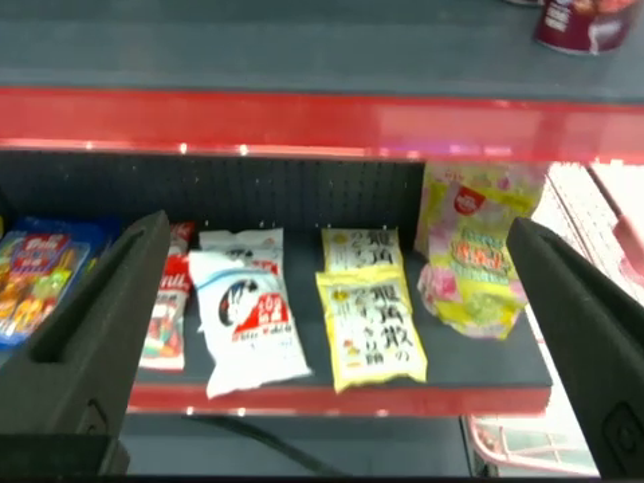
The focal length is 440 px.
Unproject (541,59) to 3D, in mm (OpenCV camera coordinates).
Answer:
(154, -127, 318)

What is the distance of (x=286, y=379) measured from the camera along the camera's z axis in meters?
0.534

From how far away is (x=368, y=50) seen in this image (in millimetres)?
323

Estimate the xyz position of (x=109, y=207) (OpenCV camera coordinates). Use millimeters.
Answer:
(-338, -54, 697)

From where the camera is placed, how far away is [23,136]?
288 mm

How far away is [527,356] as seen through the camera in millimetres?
590

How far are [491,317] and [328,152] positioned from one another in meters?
0.394

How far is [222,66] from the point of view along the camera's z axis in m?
0.297

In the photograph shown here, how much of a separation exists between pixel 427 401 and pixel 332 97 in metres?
0.423

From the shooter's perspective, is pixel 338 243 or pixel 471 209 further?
pixel 338 243

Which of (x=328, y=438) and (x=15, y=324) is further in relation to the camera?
(x=328, y=438)

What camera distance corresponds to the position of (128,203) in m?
0.691

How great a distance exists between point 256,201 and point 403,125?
1.412 ft

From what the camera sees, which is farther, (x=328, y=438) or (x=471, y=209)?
(x=328, y=438)

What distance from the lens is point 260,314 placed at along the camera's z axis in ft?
1.835

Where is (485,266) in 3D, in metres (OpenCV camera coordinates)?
(0.197, 0.031, 0.543)

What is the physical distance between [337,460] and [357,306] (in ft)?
1.243

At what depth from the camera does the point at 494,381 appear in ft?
1.842

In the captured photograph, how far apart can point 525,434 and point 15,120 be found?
0.959 metres

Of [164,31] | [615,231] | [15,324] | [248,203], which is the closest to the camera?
[164,31]

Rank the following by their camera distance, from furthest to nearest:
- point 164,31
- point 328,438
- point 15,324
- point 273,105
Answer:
point 328,438
point 15,324
point 164,31
point 273,105

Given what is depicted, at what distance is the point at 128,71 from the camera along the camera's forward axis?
0.289 meters

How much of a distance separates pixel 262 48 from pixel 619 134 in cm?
24.5
